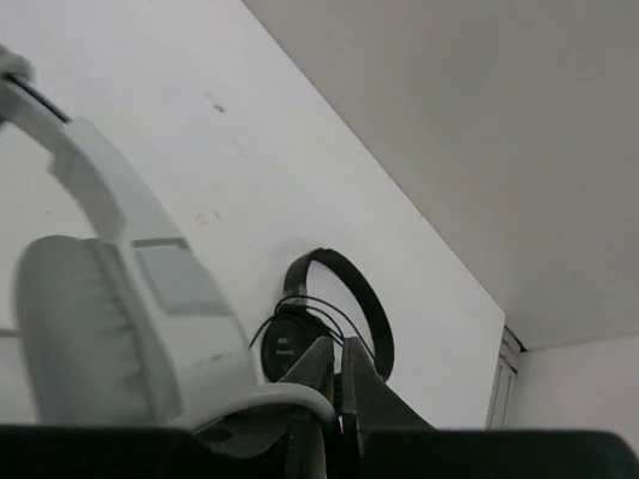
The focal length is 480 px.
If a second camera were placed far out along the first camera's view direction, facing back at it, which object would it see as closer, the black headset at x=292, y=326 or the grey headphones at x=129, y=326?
the black headset
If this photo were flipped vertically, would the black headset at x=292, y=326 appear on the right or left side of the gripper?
left
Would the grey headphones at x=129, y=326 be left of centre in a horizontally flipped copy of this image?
no
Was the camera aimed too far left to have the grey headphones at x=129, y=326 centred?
no
